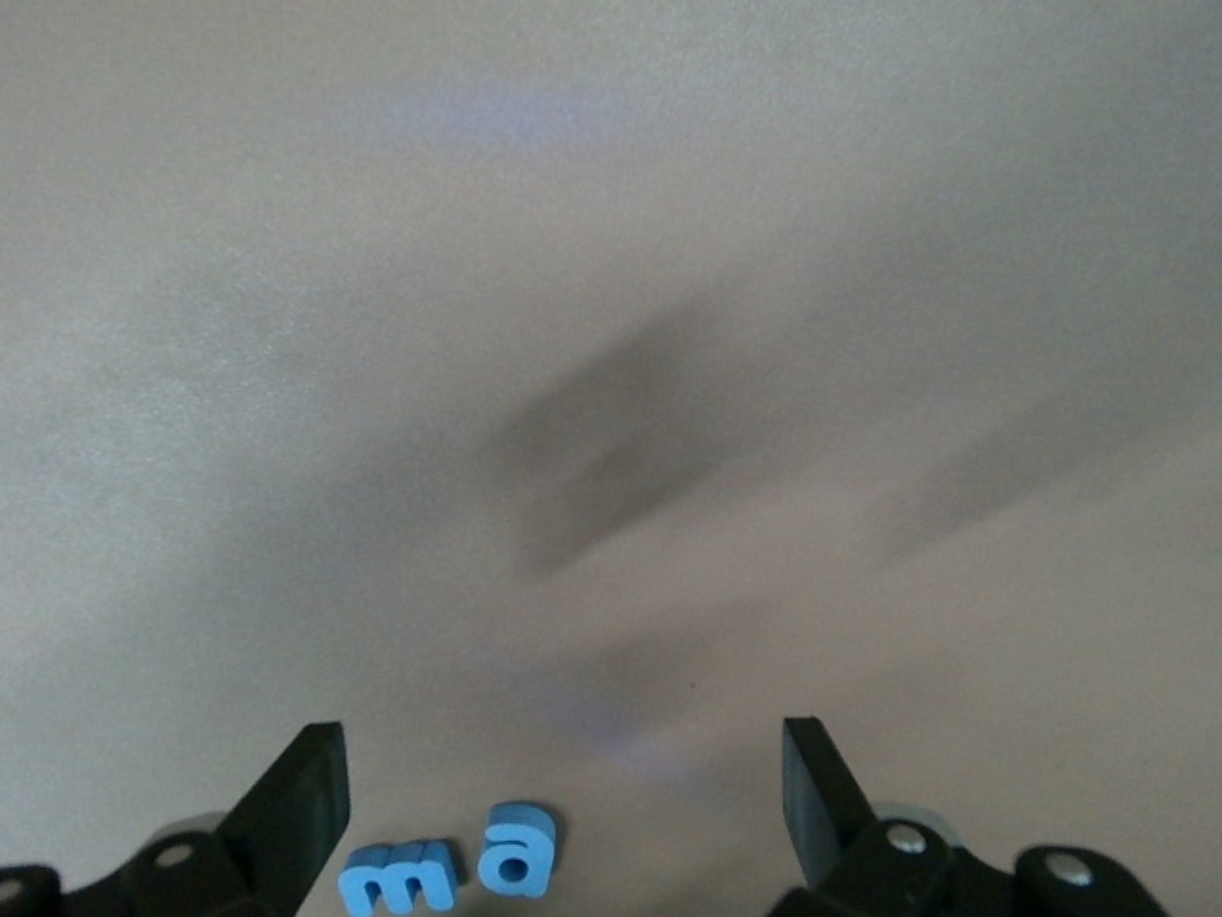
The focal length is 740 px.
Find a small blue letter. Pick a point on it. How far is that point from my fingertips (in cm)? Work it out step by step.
Where the fingertips would meet: at (567, 730), depth: about 16.4 cm
Small blue letter: at (520, 851), depth: about 23.5 cm
Ahead = object depth - fingertip depth = 23.5 - 16.4 = 7.1 cm
Right of the fingertips: about -2.0 cm
Down from the fingertips: about 6.5 cm
Total distance = sqrt(ahead^2 + right^2 + down^2) = sqrt(7.1^2 + (-2.0)^2 + 6.5^2) = 9.8 cm
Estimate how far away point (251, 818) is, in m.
0.114
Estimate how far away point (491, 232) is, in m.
0.171
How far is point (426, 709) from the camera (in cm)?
22.4
